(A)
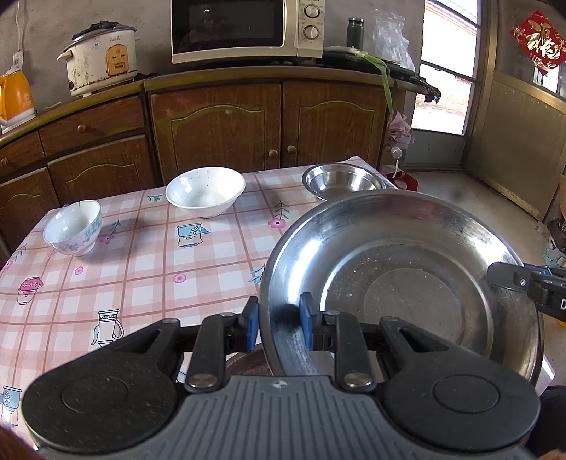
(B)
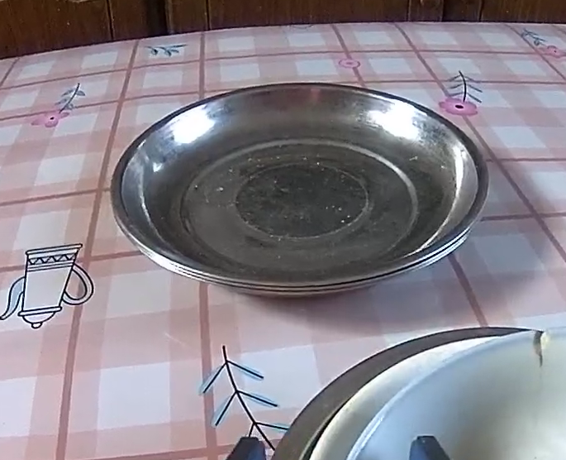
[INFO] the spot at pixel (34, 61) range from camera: 0.58 m
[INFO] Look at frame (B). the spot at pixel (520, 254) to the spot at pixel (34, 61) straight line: 0.50 m
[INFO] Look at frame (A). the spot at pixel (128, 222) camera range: 0.47 m
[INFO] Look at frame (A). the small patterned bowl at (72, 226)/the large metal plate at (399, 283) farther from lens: the small patterned bowl
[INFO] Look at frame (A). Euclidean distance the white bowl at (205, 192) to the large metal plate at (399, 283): 0.44 m
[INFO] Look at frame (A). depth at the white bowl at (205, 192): 0.53 m
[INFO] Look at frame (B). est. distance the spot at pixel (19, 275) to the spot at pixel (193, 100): 0.22 m
